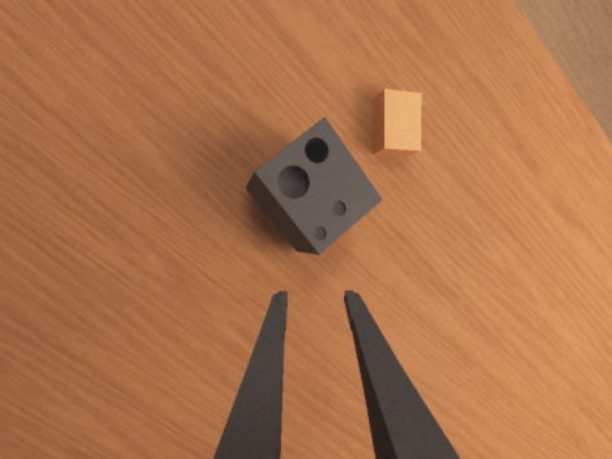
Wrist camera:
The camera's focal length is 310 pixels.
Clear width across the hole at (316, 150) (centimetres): 2 centimetres
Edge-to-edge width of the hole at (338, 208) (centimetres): 1 centimetre
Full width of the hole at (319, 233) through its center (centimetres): 1 centimetre
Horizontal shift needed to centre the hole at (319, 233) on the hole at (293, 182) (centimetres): 4 centimetres
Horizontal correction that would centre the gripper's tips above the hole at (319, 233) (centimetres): 4 centimetres
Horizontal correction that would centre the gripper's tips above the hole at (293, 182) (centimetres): 7 centimetres
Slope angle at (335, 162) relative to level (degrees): 1 degree
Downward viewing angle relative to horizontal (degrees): 74 degrees
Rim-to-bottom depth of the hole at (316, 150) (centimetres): 2 centimetres
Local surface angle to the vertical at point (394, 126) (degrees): 90 degrees
